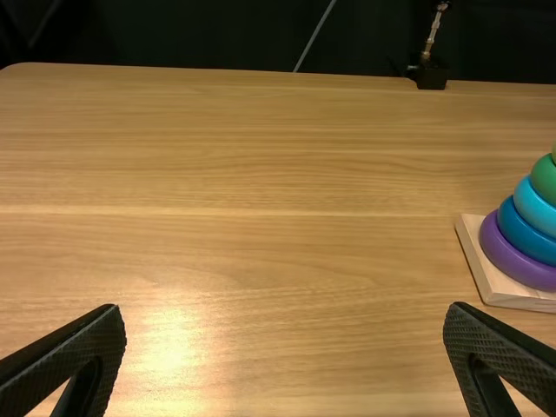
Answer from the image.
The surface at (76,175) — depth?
33.9 cm
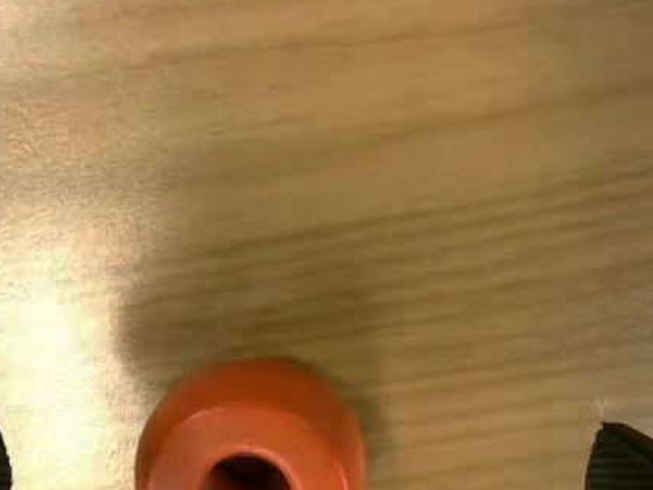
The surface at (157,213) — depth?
11.7 cm
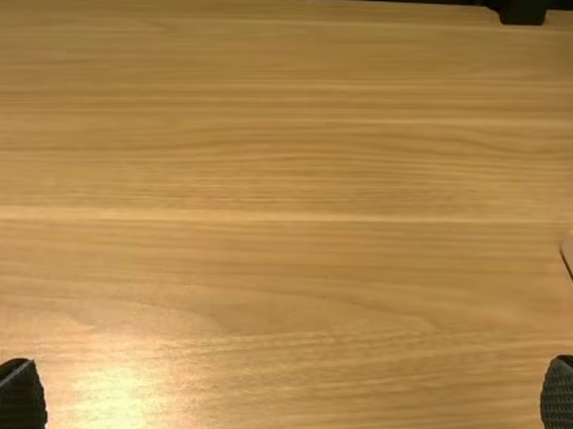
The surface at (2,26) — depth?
48.6 cm
